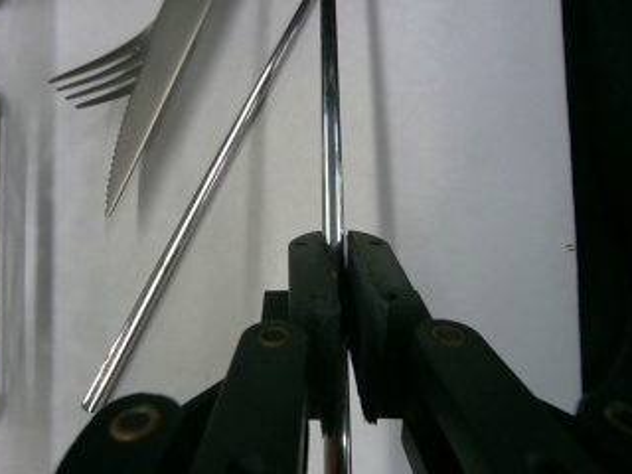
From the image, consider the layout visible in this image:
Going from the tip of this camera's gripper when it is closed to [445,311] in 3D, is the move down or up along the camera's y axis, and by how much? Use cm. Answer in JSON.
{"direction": "down", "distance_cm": 2.1}

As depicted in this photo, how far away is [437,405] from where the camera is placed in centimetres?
6.1

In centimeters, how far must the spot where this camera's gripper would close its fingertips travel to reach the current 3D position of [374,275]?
3.2

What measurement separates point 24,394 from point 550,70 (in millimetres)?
255

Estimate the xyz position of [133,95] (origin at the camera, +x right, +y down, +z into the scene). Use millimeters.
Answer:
(-74, -57, 169)

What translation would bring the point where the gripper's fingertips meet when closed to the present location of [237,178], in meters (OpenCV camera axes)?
(-0.038, -0.032, 0.064)

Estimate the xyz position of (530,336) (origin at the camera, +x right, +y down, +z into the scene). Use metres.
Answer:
(0.081, 0.038, 0.165)

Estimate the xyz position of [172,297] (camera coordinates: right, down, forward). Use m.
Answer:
(-0.060, 0.025, 0.177)

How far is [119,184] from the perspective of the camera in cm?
16.4

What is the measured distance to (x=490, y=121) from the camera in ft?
0.562

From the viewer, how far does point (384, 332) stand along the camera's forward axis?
0.074 metres

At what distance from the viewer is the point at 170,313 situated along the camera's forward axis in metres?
0.176

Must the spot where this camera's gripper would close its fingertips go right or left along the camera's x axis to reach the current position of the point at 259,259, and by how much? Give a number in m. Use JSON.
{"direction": "left", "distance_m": 0.028}

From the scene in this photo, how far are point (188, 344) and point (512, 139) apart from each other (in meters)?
0.154

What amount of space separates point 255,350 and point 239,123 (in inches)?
5.18

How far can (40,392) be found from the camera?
178mm

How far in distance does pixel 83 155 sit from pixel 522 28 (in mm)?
190

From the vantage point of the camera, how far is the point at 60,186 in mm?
183

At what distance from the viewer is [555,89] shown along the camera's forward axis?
170 mm

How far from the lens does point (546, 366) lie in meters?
0.164

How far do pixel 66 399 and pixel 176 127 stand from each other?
0.412ft

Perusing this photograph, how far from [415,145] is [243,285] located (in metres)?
0.089
